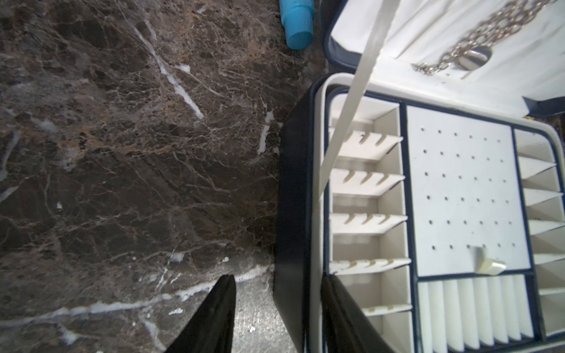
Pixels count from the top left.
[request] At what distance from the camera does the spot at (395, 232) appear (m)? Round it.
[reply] 0.12 m
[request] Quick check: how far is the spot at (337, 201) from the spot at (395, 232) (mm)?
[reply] 39 mm
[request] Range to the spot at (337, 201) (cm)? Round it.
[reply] 13 cm
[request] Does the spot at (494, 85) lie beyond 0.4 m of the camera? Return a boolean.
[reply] false
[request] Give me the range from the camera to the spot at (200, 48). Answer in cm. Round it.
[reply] 17 cm
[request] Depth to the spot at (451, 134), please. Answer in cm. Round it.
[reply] 14 cm
